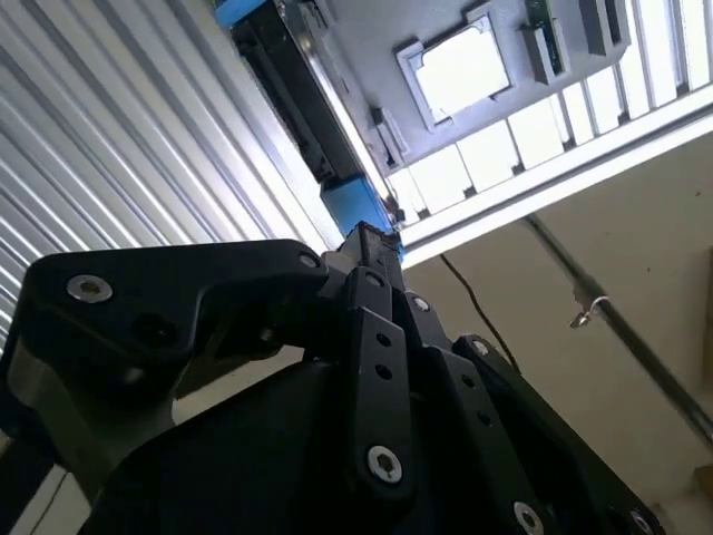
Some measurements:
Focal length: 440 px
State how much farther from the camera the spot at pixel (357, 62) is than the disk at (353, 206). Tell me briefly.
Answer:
Looks like 0.108 m.
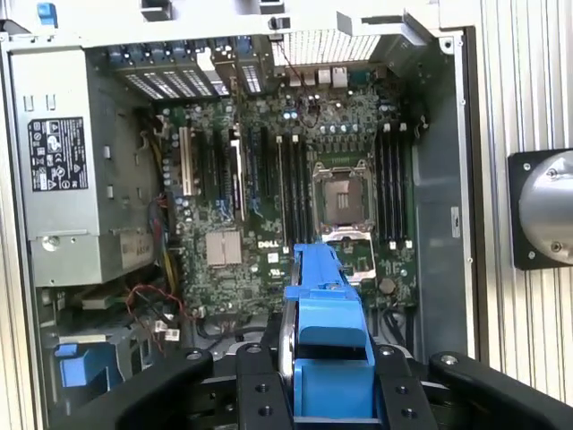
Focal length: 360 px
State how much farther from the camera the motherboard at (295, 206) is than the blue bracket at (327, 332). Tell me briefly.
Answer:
Looks like 0.356 m.
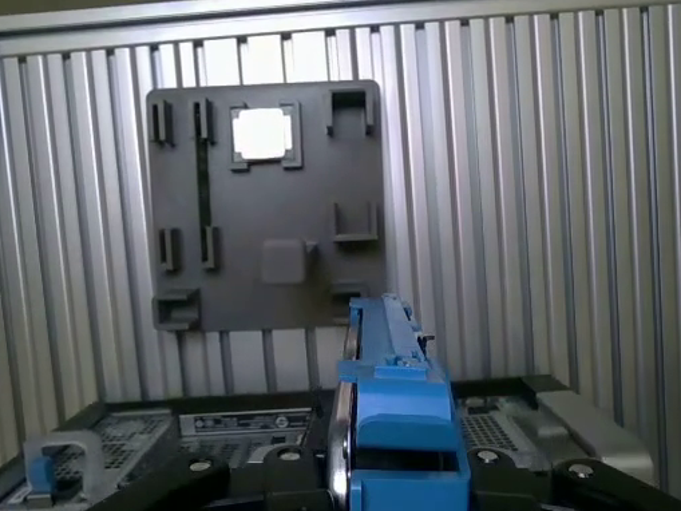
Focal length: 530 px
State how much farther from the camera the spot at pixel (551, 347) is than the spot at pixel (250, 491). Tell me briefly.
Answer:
Looks like 0.369 m.
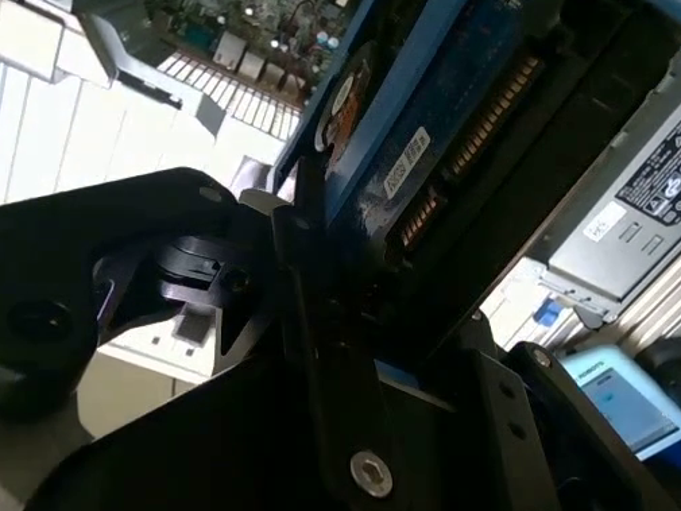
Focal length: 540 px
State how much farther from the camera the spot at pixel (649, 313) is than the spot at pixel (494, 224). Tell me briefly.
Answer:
Looks like 0.488 m.
